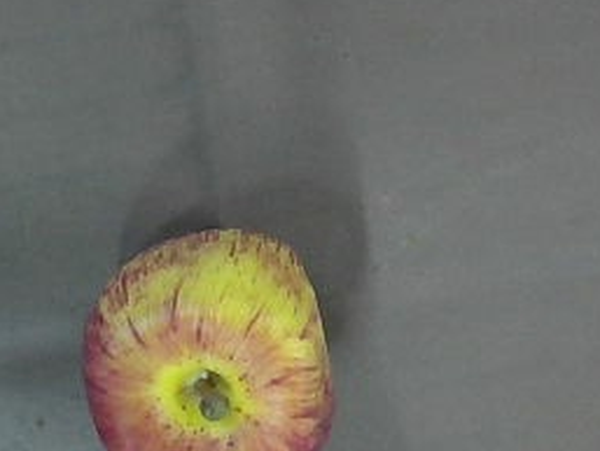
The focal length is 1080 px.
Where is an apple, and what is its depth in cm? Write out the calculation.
Position in the image: (206, 349)
Edges: (87, 395), (325, 347)
Apparent size = √((325 - 87)² + (395 - 347)²) = 243 px
True size ≈ 5.9 cm
Distance = focal length × true size / apparent size = 1080 × 5.9 / 243 = 26.2 cm
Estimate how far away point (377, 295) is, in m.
0.321
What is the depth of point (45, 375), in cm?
32.4
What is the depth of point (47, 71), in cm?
30.8
